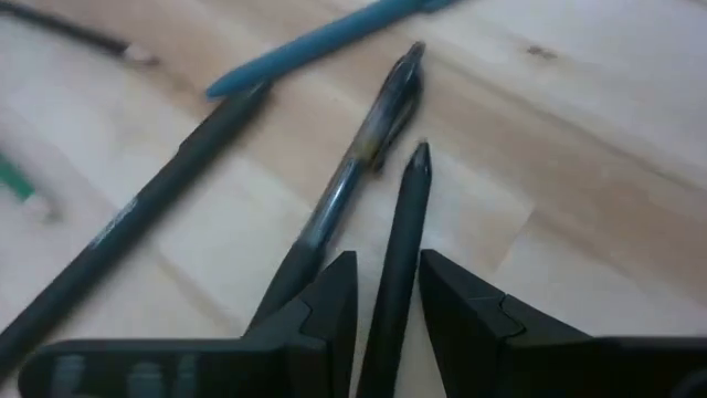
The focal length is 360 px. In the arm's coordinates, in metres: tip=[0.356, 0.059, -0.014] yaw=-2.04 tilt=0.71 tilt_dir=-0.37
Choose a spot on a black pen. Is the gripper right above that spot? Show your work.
Black pen: pixel (403, 216)
Going straight down, the gripper lands at: (389, 260)
Gap right in the picture ≈ 0.005 m
Gap up in the picture ≈ 0.014 m
Picture right, in the arm's axes = (cos(yaw), sin(yaw)) = (cos(-2.04), sin(-2.04)) = (-0.452, -0.892)
Picture up, in the arm's axes = (-sin(yaw), cos(yaw)) = (0.892, -0.452)
Move = gap right × picture right + gap up × picture up = 0.005 × (-0.452, -0.892) + 0.014 × (0.892, -0.452) = (0.010, -0.011) m
Target = tip + move = (0.356, 0.059) + (0.010, -0.011) = (0.366, 0.048) m
Distance to move = √(0.010² + (-0.011)²) = 0.015 m
Lined up (within 0.02 m)? 0.015 < 0.02, so yes
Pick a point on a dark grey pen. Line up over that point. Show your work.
Dark grey pen: pixel (155, 210)
Going straight down, the gripper lands at: (389, 260)
Gap right in the picture ≈ -0.080 m
Gap up in the picture ≈ 0.018 m
Picture right, in the arm's axes = (cos(yaw), sin(yaw)) = (cos(-2.04), sin(-2.04)) = (-0.452, -0.892)
Picture up, in the arm's axes = (-sin(yaw), cos(yaw)) = (0.892, -0.452)
Move = gap right × picture right + gap up × picture up = -0.080 × (-0.452, -0.892) + 0.018 × (0.892, -0.452) = (0.052, 0.063) m
Target = tip + move = (0.356, 0.059) + (0.052, 0.063) = (0.408, 0.122) m
Distance to move = √(0.052² + 0.063²) = 0.082 m
Lined up already (within 0.02 m)? 0.082 ≥ 0.02, so no
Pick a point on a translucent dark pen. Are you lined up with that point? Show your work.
Translucent dark pen: pixel (356, 166)
Going straight down, the gripper lands at: (389, 260)
Gap right in the picture ≈ -0.010 m
Gap up in the picture ≈ 0.032 m
Picture right, in the arm's axes = (cos(yaw), sin(yaw)) = (cos(-2.04), sin(-2.04)) = (-0.452, -0.892)
Picture up, in the arm's axes = (-sin(yaw), cos(yaw)) = (0.892, -0.452)
Move = gap right × picture right + gap up × picture up = -0.010 × (-0.452, -0.892) + 0.032 × (0.892, -0.452) = (0.033, -0.006) m
Target = tip + move = (0.356, 0.059) + (0.033, -0.006) = (0.389, 0.053) m
Distance to move = √(0.033² + (-0.006)²) = 0.034 m
Lined up (within 0.02 m)? 0.034 ≥ 0.02, so no
